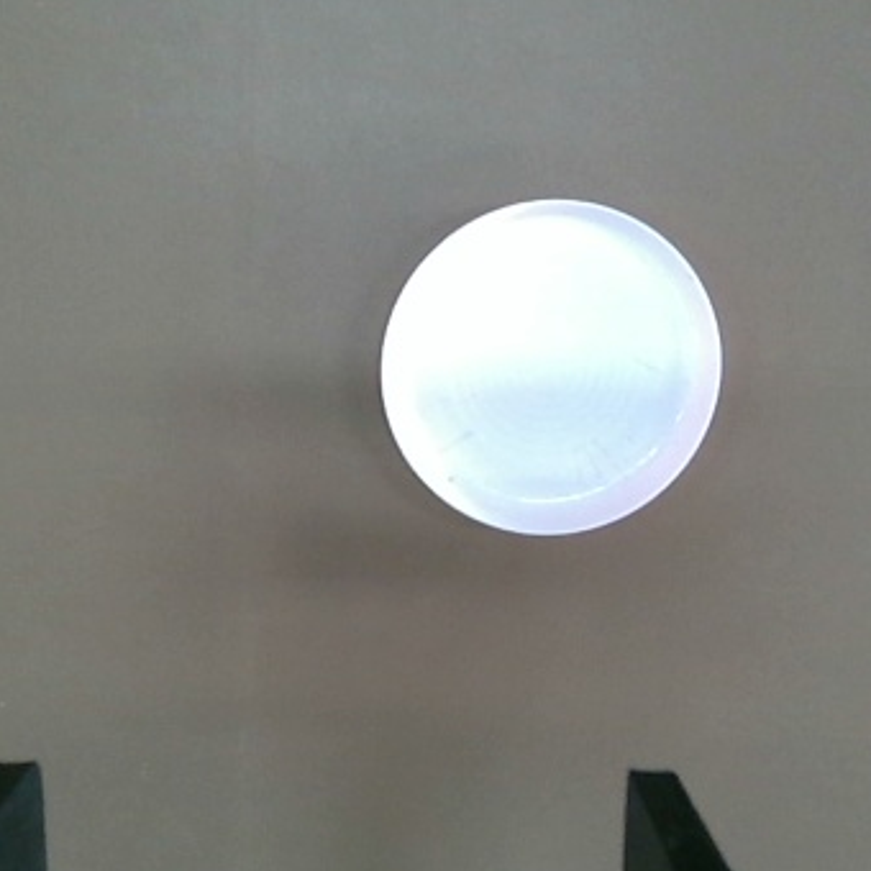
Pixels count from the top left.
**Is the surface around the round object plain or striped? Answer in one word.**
Plain

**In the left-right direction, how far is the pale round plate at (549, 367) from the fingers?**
Best guess: 9.4 cm to the right.

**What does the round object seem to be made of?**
It seems to be made of smooth, shiny plastic.

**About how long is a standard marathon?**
About 42 kilometres

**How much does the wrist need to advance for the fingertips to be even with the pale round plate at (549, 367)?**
About 40.1 cm.

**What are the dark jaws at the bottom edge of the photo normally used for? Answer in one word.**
Gripping

